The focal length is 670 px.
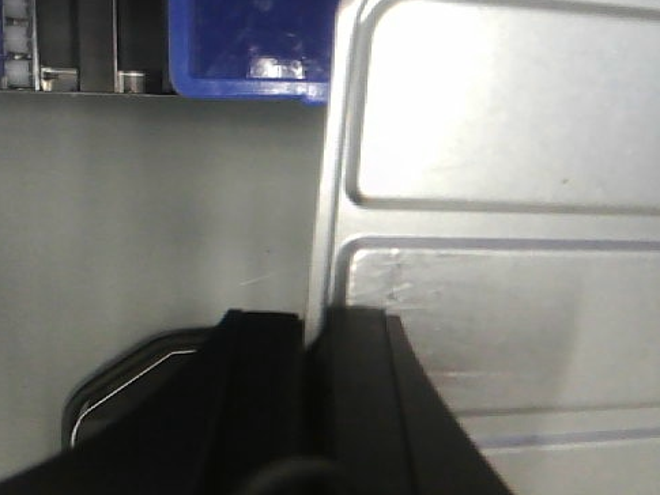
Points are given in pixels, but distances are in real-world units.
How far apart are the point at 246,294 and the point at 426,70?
0.910 meters

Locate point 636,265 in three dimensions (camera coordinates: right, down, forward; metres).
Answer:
(0.072, 0.004, 0.165)

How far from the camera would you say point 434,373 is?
0.157 meters

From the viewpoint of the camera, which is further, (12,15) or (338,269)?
(12,15)

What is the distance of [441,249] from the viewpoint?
0.145 metres

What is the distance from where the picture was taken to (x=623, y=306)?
0.166 m

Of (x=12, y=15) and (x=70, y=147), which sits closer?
(x=12, y=15)

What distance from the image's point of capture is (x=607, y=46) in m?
0.145

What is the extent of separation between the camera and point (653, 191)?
0.522 ft

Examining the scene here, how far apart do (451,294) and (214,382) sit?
0.072 meters

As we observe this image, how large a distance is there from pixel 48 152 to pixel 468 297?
0.880 m

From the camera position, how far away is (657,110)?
0.498 ft

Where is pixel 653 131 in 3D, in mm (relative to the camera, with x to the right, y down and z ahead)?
(71, -26, 152)

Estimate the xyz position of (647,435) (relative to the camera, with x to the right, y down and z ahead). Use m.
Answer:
(0.081, 0.048, 0.179)

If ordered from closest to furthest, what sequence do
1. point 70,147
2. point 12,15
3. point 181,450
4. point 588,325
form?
point 181,450 < point 588,325 < point 12,15 < point 70,147

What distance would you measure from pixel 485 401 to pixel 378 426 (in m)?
0.081

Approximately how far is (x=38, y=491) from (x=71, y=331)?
3.139 ft

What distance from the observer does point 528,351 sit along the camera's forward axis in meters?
0.161

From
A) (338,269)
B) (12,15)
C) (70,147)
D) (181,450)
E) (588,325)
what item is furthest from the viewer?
(70,147)

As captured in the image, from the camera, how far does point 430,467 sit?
7.8 cm

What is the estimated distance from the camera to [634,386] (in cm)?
17.3

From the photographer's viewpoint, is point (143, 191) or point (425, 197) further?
point (143, 191)

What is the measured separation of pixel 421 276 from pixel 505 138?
1.35 inches
